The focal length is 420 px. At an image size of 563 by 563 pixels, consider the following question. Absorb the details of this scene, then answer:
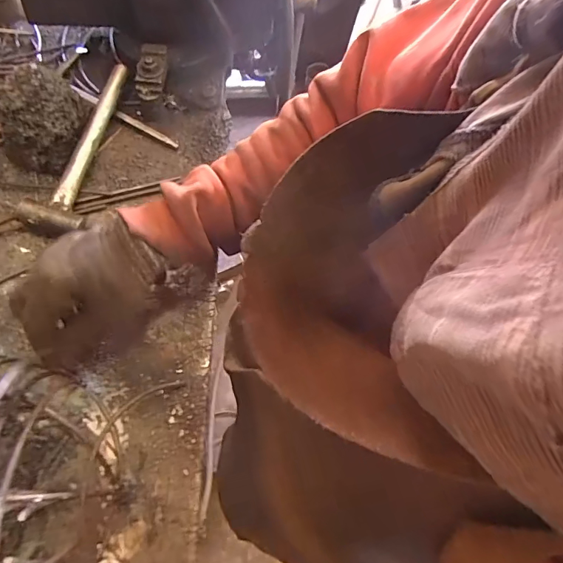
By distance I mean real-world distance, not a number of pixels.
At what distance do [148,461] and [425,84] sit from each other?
0.395 meters

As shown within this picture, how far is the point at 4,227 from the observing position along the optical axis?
0.455 m

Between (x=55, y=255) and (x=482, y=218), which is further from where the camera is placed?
(x=55, y=255)

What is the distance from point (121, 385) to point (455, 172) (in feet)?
1.211

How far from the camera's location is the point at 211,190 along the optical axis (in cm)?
35.0

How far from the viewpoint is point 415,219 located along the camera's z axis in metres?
0.213

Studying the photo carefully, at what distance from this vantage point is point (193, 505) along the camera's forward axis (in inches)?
15.53

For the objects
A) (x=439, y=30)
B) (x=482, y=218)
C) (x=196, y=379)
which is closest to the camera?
(x=482, y=218)

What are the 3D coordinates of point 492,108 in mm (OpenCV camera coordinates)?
(93, -78, 188)

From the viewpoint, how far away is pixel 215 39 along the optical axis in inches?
20.44

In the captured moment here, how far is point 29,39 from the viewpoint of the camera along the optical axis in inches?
21.64

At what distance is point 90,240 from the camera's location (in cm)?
35.3

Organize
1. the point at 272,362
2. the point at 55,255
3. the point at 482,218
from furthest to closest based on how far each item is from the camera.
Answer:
1. the point at 55,255
2. the point at 272,362
3. the point at 482,218

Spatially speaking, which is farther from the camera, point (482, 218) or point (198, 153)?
point (198, 153)

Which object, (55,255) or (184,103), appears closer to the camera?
(55,255)

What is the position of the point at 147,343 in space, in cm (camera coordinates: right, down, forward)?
(-14.6, 6.4, 44.5)

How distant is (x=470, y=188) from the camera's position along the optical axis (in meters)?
0.183

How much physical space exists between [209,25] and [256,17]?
63mm

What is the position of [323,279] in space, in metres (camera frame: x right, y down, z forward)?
(0.026, -0.003, 0.276)

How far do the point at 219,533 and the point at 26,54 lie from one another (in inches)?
46.41

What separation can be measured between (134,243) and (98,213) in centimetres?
18.1

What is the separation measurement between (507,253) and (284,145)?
0.243m

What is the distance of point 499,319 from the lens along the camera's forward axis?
12.6 centimetres
